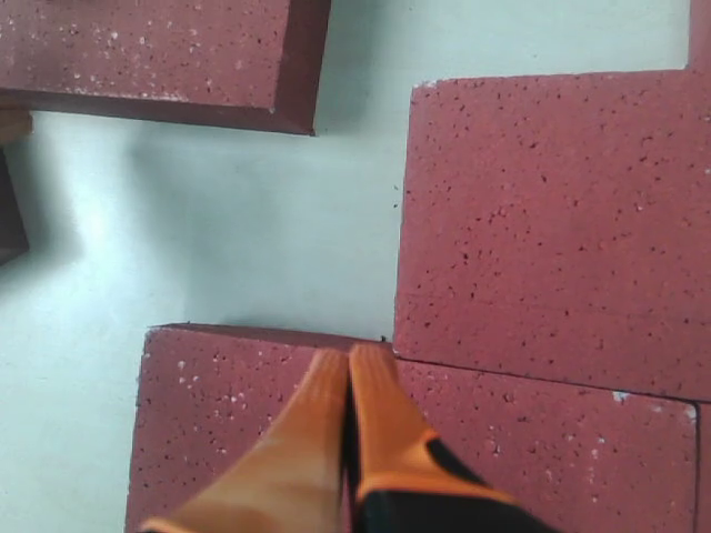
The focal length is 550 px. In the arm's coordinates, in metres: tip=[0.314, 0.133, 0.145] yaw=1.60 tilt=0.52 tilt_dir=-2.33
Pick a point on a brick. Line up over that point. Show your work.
Brick: pixel (216, 63)
Spot straight below the gripper: (447, 323)
Gap right in the picture ≈ -0.105 m
Gap up in the picture ≈ 0.112 m
Picture right, in the arm's axes = (cos(yaw), sin(yaw)) = (cos(1.60), sin(1.60)) = (-0.029, 1.000)
Picture up, in the arm's axes = (-sin(yaw), cos(yaw)) = (-1.000, -0.029)
Move = gap right * picture right + gap up * picture up = -0.105 * (-0.029, 1.000) + 0.112 * (-1.000, -0.029) = (-0.109, -0.108) m
Target = tip + move = (0.314, 0.133) + (-0.109, -0.108) = (0.205, 0.025) m
Distance to move = sqrt((-0.109)^2 + (-0.108)^2) = 0.153 m
Lined up to begin with (within 0.02 m)? 0.153 >= 0.02, so no
